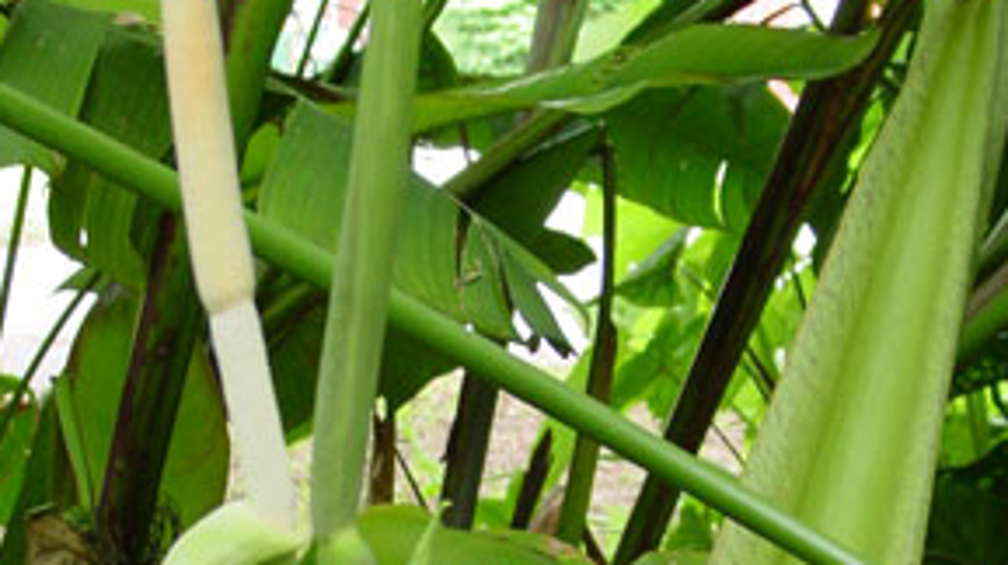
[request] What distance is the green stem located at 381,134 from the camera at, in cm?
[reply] about 91 cm
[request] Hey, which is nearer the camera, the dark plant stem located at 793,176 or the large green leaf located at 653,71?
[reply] the large green leaf
